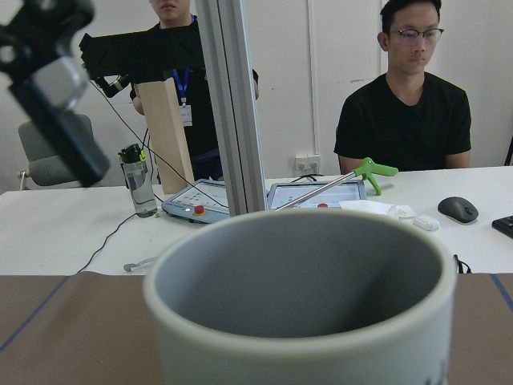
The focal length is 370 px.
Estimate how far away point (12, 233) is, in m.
1.189
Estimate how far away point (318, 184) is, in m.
1.195
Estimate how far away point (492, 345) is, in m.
0.500
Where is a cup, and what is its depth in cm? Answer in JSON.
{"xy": [294, 296], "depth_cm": 14.3}
